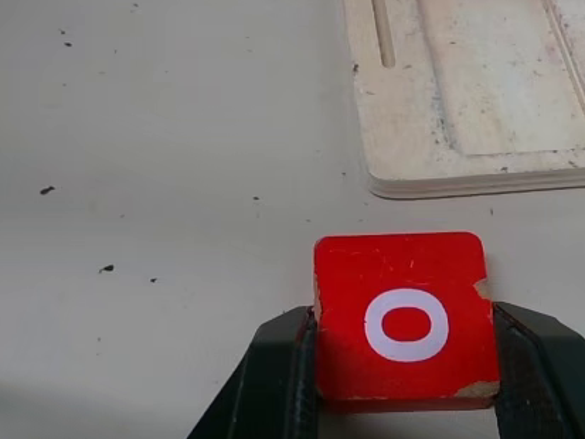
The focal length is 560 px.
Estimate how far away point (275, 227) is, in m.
0.111
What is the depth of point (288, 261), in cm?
10.8
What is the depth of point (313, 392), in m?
0.085
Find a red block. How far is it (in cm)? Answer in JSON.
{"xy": [402, 305], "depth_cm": 9.4}
